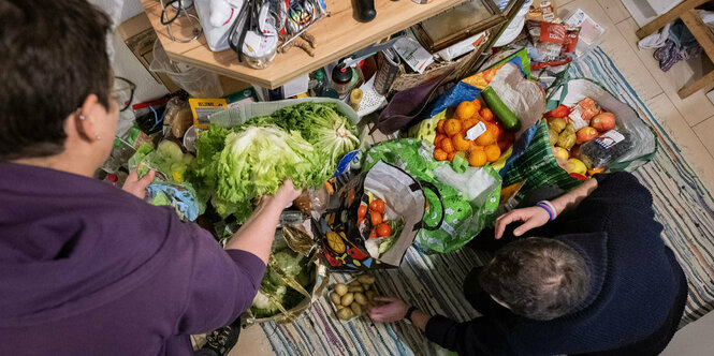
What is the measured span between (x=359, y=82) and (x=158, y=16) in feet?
3.65

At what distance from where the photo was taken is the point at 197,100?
1981mm

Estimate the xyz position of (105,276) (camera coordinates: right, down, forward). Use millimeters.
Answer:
(-509, 199, 867)

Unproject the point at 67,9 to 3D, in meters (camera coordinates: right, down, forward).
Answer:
(-0.56, -0.32, 0.82)

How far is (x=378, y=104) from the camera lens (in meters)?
2.38

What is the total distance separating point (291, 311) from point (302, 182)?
71 cm

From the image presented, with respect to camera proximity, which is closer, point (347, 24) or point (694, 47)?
point (347, 24)

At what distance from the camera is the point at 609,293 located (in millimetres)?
1495

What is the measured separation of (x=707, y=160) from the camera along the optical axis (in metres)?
2.97

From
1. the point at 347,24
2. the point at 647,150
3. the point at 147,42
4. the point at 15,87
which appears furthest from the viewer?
the point at 647,150

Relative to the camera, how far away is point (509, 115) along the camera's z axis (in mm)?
2412

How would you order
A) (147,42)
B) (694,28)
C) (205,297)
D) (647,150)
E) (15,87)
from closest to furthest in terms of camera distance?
(15,87) < (205,297) < (147,42) < (647,150) < (694,28)

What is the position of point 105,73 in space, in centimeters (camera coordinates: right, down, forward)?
(-54, -22, 92)

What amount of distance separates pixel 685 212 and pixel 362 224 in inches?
88.3

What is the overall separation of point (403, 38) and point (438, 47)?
0.18m

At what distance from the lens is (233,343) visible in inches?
84.0

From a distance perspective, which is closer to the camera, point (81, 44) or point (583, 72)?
point (81, 44)

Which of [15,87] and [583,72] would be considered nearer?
[15,87]

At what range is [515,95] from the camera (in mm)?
2410

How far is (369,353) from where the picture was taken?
7.69ft

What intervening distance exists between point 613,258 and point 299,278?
142cm

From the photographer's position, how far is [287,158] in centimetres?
173

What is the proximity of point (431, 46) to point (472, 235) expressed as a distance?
0.96 metres
